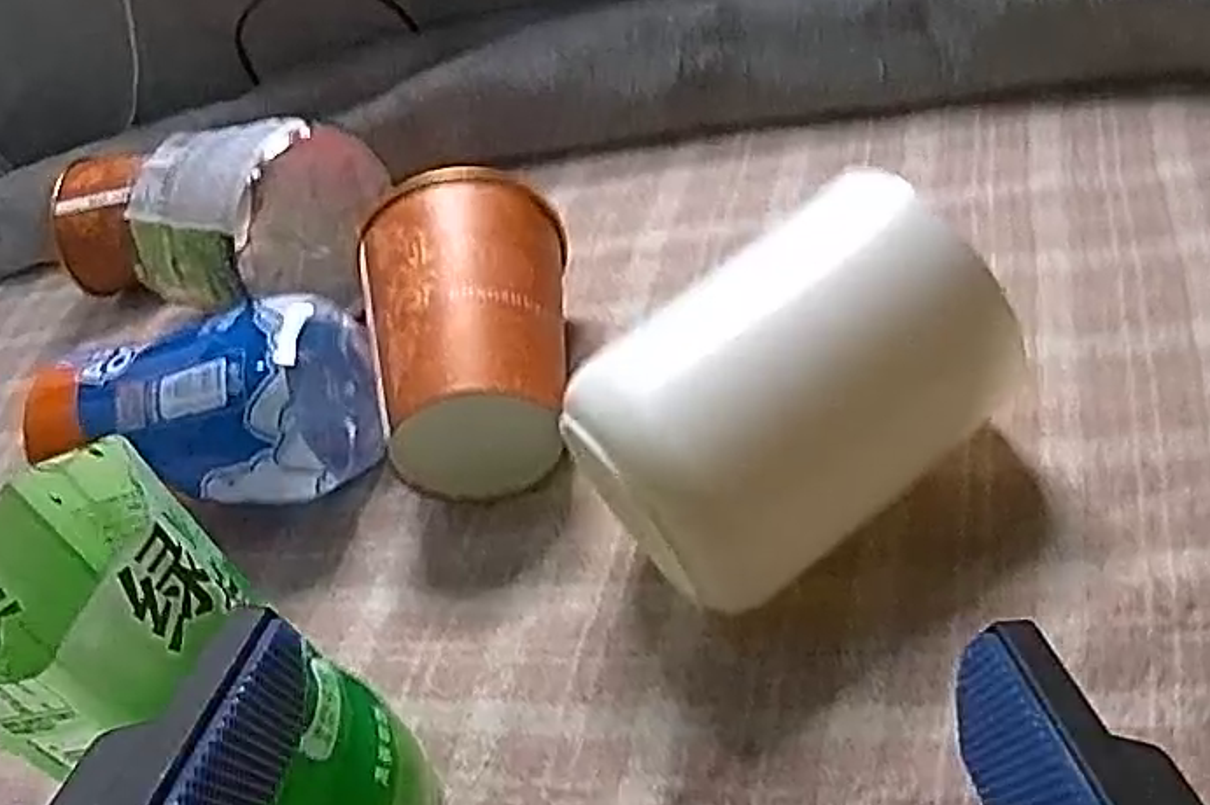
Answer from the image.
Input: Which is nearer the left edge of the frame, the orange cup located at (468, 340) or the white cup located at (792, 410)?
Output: the orange cup
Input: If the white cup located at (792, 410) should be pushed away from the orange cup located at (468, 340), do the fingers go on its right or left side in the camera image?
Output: left
